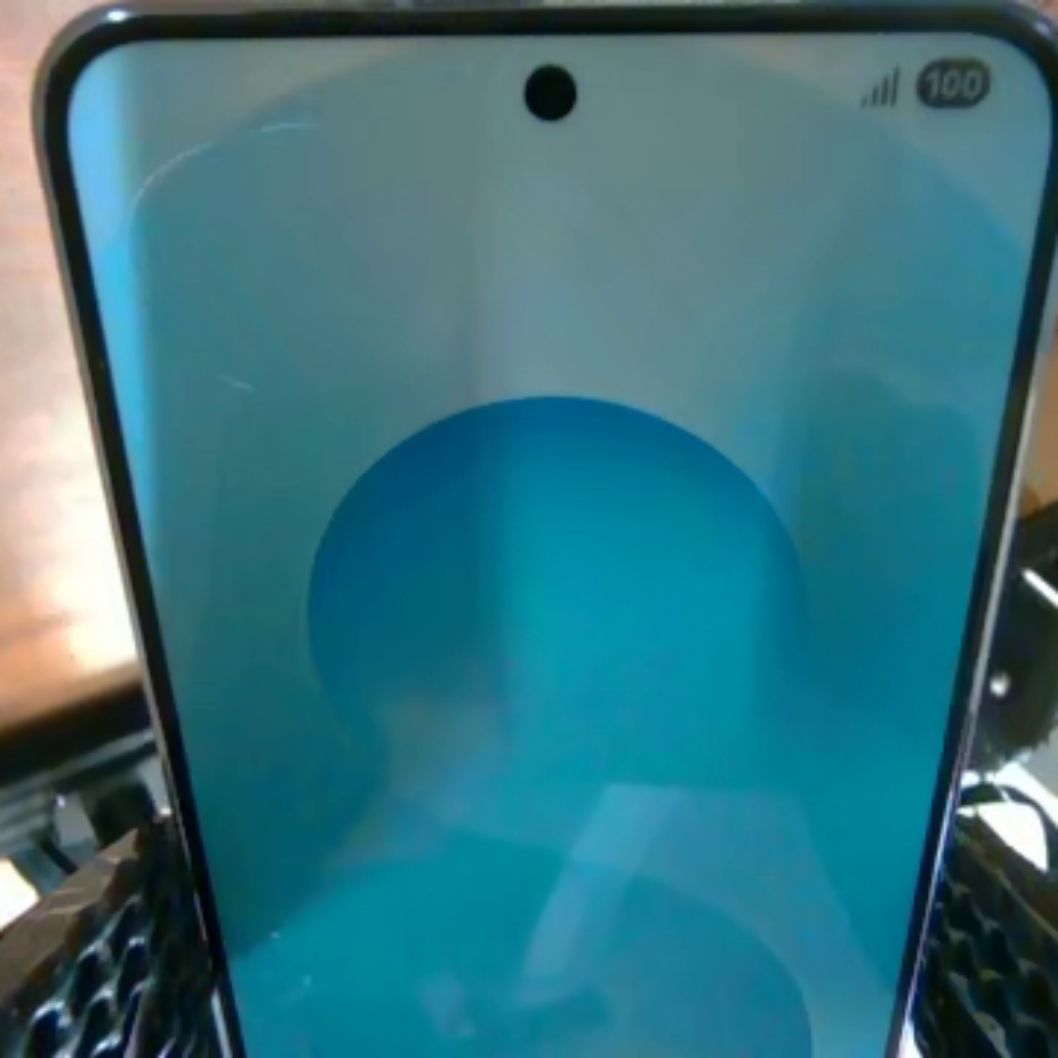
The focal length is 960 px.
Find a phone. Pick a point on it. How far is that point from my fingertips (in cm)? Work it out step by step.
Where the fingertips would meet: at (559, 867), depth ≈ 9.5 cm
Phone: at (556, 283), depth ≈ 7.2 cm
Ahead = object depth − fingertip depth = 7.2 − 9.5 = -2.3 cm
Right of the fingertips ≈ 0.0 cm
Down from the fingertips ≈ -5.2 cm
Total distance = √(ahead² + right² + down²) = √((-2.3)² + 0.0² + (-5.2)²) = 5.7 cm
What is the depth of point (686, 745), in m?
0.085
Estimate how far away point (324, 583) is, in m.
0.080
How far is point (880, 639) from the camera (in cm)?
8.1
